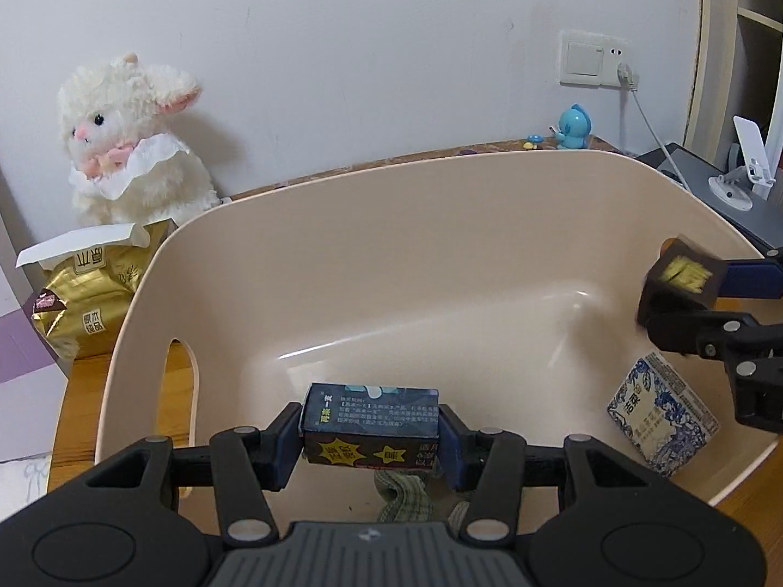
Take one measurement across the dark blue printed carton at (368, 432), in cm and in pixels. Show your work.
Physical size ≈ 2.9 cm
Edge pixels: (367, 468), (371, 386)
Size in pixels = √((371 - 367)² + (468 - 386)²) = 82 px
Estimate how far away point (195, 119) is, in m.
0.391
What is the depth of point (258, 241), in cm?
21.5
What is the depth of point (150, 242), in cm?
28.7
